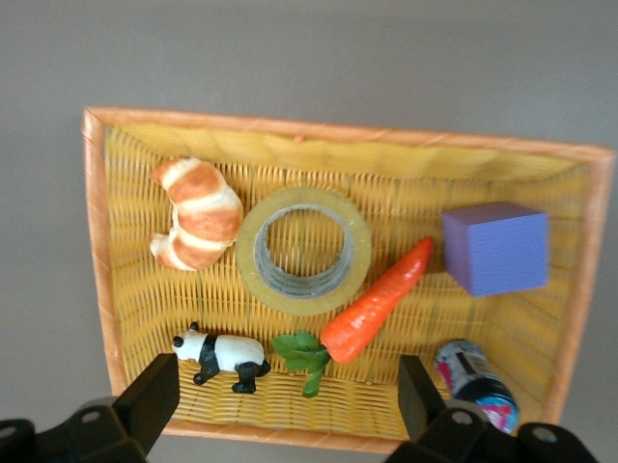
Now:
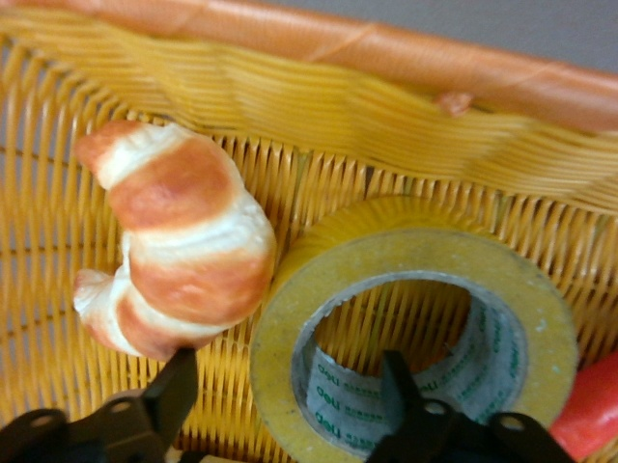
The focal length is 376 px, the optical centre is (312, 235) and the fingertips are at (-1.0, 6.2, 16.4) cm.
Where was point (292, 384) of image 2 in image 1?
[255, 264]
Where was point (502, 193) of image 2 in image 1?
[347, 174]
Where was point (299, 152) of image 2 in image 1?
[251, 167]
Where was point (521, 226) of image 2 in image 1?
[360, 189]
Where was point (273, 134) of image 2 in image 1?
[237, 160]
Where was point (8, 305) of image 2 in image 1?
[122, 251]
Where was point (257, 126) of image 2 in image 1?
[229, 157]
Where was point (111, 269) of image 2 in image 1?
[163, 234]
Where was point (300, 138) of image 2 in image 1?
[249, 160]
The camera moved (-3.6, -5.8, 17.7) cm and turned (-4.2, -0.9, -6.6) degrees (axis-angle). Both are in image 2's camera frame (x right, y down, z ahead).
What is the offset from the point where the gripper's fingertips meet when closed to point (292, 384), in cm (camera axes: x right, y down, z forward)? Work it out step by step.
Match in image 1: (255, 264)
Lens distortion: small
Without the rotation = (255, 264) rotated by (4.2, 0.9, 6.6) degrees = (260, 230)
Disparity in y = 230 − 384 = -154 px
Pixels from centre = 230 − 235 = -5 px
Depth = (focal length × move down − pixels from centre × move ahead) / disparity = (376 × (-5.8) − (-5) × 17.7) / (-154) = (-2180.8 − (-88.5)) / (-154) = -2092.3 / (-154) = 13.6 cm
Right of the camera = (x − centre x) × depth / focal length = (292 − 312) × 13.6 / 376 = -0.7 cm
Down from the camera = (y − centre y) × depth / focal length = (384 − 235) × 13.6 / 376 = 5.4 cm
From the fingertips = (right, down, depth) − fingertips = (-0.7, 5.4, 13.6) − (-1.0, 6.2, 16.4) = (0.3, -0.8, -2.8) cm
Is that point where the fingertips would close? maybe
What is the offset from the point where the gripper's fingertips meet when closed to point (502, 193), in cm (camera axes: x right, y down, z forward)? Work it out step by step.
Match in image 1: (347, 174)
Lens distortion: small
Without the rotation = (347, 174) rotated by (4.2, 0.9, 6.6) degrees = (362, 150)
Disparity in x = 362 − 502 = -140 px
Pixels from centre = 362 − 312 = 50 px
Depth = (focal length × move right − pixels from centre × move ahead) / disparity = (376 × (-3.6) − 50 × 17.7) / (-140) = (-1353.6 − 885) / (-140) = -2238.6 / (-140) = 16.0 cm
Right of the camera = (x − centre x) × depth / focal length = (502 − 312) × 16.0 / 376 = 8.1 cm
Down from the camera = (y − centre y) × depth / focal length = (193 − 235) × 16.0 / 376 = -1.8 cm
From the fingertips = (right, down, depth) − fingertips = (8.1, -1.8, 16.0) − (-1.0, 6.2, 16.4) = (9.1, -8.0, -0.4) cm
Is that point where the fingertips would close? no
